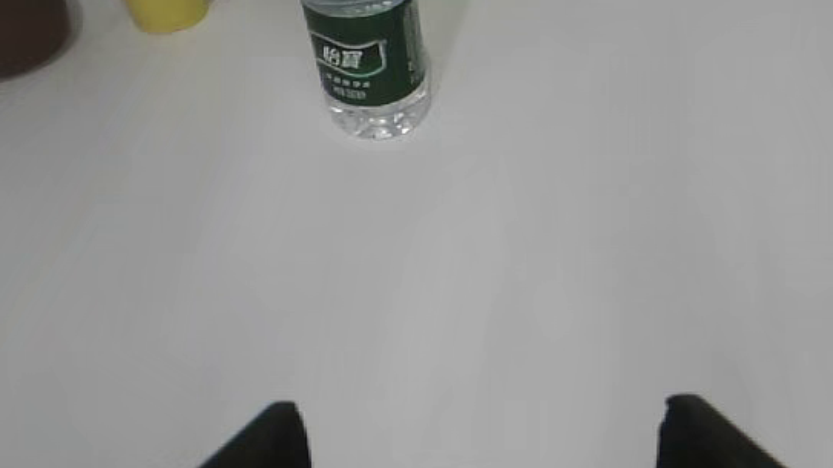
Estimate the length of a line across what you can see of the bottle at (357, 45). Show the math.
Actual span ≈ 5.4 cm
Opposite edges: (315, 52), (421, 36)
Span in pixels = √((421 - 315)² + (52 - 36)²) = 107 px
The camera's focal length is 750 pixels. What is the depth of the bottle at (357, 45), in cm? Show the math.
Depth = focal length × actual span / span in pixels = 750 × 5.4 / 107 = 37.9 cm
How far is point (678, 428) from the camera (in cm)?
10.8
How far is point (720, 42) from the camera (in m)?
0.454
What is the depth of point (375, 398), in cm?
32.2
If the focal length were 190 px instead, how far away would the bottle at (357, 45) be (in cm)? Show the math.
Depth = focal length × actual span / span in pixels = 190 × 5.4 / 107 = 9.6 cm
